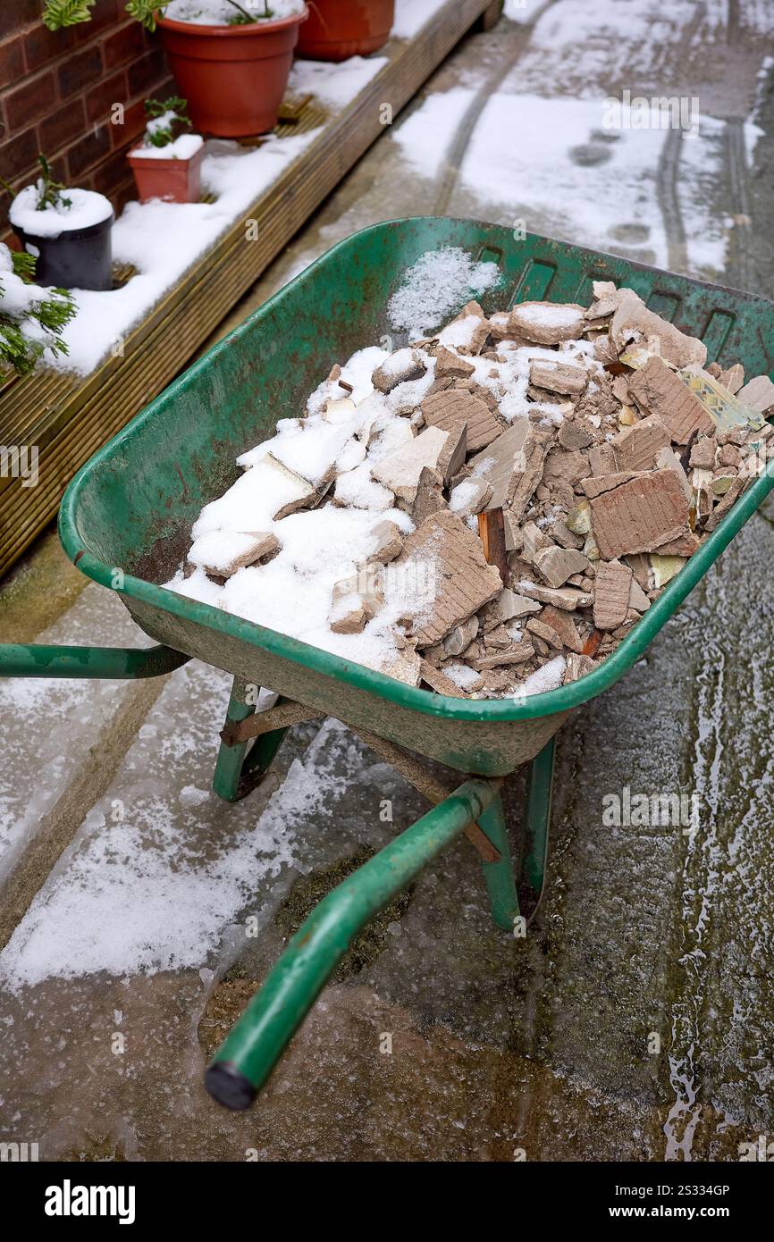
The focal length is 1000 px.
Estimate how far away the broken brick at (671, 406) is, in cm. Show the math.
Opposite edges: (648, 358), (711, 432)
Actual size ≈ 21.0 cm
Size in the image = √((711 − 648)² + (432 − 358)²) = 97 px
Depth = focal length × actual size ÷ size in the image = 1000 × 21.0 ÷ 97 = 216.5 cm
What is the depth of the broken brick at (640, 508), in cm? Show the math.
Opposite edges: (592, 532), (689, 499)
Actual size ≈ 19.8 cm
Size in the image = √((689 − 592)² + (532 − 499)²) = 102 px
Depth = focal length × actual size ÷ size in the image = 1000 × 19.8 ÷ 102 = 194.1 cm
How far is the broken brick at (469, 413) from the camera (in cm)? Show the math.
Opposite edges: (427, 396), (496, 439)
Actual size ≈ 17.1 cm
Size in the image = √((496 − 427)² + (439 − 396)²) = 81 px
Depth = focal length × actual size ÷ size in the image = 1000 × 17.1 ÷ 81 = 211.1 cm
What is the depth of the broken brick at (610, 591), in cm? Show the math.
Opposite edges: (615, 560), (607, 631)
Actual size ≈ 13.4 cm
Size in the image = √((615 − 607)² + (631 − 560)²) = 71 px
Depth = focal length × actual size ÷ size in the image = 1000 × 13.4 ÷ 71 = 188.7 cm
